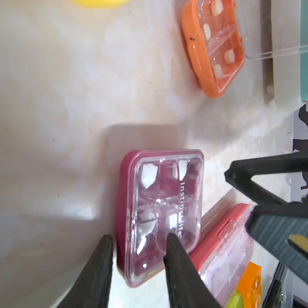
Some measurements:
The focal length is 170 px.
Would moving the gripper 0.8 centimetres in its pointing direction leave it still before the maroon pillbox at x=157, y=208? Yes.
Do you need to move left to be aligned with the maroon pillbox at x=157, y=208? No.
